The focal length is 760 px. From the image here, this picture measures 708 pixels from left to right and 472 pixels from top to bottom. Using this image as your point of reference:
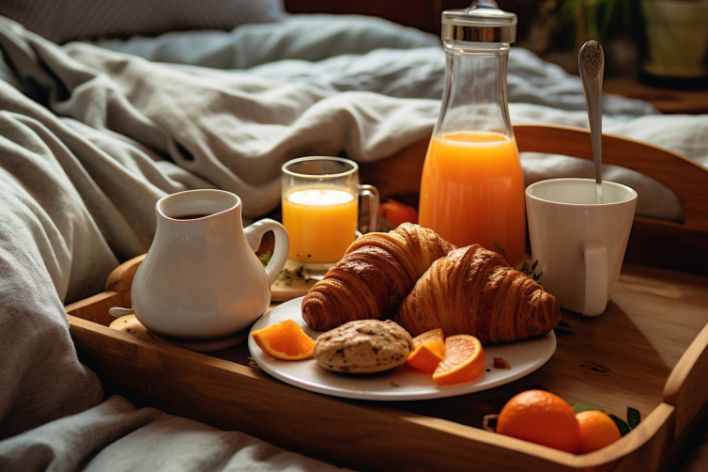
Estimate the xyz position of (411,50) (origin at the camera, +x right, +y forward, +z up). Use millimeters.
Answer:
(155, 2050, 499)

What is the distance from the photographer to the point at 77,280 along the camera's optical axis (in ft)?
3.39

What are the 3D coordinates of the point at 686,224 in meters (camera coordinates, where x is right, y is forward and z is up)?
(0.47, 1.08, 0.02)

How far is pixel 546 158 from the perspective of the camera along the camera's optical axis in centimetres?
119

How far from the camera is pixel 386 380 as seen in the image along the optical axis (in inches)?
27.9

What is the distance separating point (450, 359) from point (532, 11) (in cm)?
257

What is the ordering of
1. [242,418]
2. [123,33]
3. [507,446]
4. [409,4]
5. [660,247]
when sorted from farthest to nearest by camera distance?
[409,4]
[123,33]
[660,247]
[242,418]
[507,446]

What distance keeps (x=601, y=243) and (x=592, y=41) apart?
23 cm

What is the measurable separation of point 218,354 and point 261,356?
87mm

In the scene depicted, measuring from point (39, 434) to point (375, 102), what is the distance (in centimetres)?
85

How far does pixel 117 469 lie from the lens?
2.27ft

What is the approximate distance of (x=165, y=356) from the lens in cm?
78

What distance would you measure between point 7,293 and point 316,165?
45 centimetres

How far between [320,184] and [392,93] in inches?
24.4

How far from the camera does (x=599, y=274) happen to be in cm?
87

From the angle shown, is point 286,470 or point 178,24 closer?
point 286,470

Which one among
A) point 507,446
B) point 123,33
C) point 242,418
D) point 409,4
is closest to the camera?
point 507,446

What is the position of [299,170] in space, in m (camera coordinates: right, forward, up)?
(-0.08, 1.06, 0.09)

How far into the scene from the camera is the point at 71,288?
3.38 ft

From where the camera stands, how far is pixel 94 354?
837 millimetres

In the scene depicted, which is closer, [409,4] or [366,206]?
[366,206]

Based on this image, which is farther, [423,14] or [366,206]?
[423,14]

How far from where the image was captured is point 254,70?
1806 mm
